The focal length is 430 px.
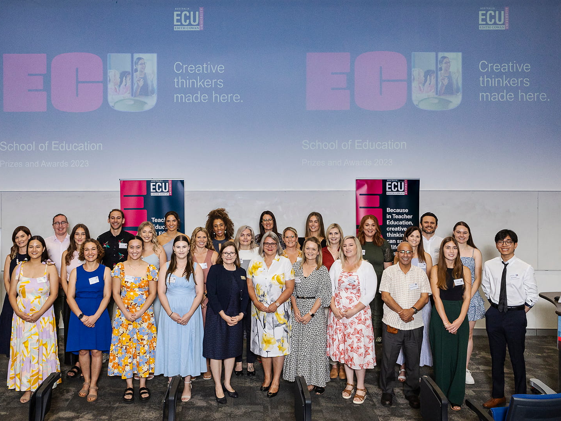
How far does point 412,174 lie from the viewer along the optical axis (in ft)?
21.7

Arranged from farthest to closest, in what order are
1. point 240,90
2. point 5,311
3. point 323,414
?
point 240,90 → point 5,311 → point 323,414

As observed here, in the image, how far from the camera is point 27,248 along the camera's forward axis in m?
4.12

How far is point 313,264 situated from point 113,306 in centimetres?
281

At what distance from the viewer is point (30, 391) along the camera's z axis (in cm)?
408

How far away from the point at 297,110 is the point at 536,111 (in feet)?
11.7

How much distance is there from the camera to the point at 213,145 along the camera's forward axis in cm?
640

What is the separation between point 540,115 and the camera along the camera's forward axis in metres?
6.76

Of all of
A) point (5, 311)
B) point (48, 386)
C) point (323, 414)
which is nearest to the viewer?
point (48, 386)

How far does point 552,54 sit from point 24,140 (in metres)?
7.97

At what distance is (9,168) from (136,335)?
3.85 m

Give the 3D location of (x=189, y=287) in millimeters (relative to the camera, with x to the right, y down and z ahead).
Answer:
(-875, 744, 4091)

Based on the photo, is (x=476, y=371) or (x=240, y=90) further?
(x=240, y=90)

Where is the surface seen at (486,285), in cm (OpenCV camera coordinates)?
(198, 72, 433)

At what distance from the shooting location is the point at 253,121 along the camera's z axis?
6445mm

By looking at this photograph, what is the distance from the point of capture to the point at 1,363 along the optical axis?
5.06m

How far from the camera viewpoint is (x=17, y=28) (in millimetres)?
6089

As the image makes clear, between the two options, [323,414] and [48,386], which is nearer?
[48,386]

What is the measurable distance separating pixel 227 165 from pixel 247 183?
0.40m

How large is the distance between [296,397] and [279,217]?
3.48m

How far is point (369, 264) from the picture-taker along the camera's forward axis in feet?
13.9

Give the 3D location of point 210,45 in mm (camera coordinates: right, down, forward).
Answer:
(-1045, -2474, 6377)

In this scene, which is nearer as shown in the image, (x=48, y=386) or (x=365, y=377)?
(x=48, y=386)
